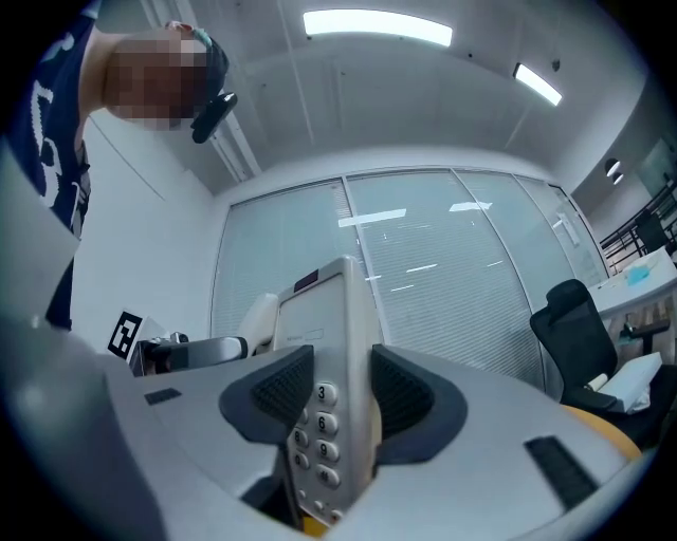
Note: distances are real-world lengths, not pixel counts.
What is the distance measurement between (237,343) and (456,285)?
1.074 m

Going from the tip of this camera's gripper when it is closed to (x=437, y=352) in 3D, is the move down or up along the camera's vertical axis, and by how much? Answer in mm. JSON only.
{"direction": "down", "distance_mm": 389}

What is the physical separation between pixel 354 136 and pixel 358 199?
43.70 inches

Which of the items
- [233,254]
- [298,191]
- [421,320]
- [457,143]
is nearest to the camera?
[421,320]

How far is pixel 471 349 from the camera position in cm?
70.0

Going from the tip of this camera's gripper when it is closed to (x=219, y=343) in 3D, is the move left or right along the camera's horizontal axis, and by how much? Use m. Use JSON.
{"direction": "left", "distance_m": 0.099}

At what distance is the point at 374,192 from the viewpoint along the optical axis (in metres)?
1.167

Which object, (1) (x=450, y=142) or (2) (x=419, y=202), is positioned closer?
(2) (x=419, y=202)

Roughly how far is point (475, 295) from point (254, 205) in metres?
1.791

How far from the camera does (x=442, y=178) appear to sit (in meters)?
1.210

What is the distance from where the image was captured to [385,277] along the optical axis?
902mm

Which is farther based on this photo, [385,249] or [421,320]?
[385,249]

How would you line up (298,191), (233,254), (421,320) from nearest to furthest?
(421,320) → (233,254) → (298,191)

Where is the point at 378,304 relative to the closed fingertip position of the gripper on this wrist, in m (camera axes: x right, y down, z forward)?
(0.210, 0.139, 0.740)

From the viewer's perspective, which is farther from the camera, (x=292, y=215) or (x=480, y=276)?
(x=292, y=215)

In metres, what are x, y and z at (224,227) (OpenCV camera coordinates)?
(-0.993, -0.360, 1.172)

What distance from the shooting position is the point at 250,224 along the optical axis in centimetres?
115.6

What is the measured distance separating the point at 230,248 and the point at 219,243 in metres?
0.135

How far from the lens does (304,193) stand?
1229 millimetres

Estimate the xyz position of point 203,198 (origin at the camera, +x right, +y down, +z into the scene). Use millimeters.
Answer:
(-1353, -707, 1213)

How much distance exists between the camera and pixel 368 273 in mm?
919

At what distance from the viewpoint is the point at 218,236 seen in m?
1.132

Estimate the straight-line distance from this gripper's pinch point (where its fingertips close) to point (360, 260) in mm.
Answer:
866

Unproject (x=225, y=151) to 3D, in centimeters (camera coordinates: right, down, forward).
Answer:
(-104.2, -107.3, 106.6)

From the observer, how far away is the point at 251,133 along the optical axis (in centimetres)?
129.4

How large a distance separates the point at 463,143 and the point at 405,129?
2.728 feet

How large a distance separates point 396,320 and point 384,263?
13.24 inches
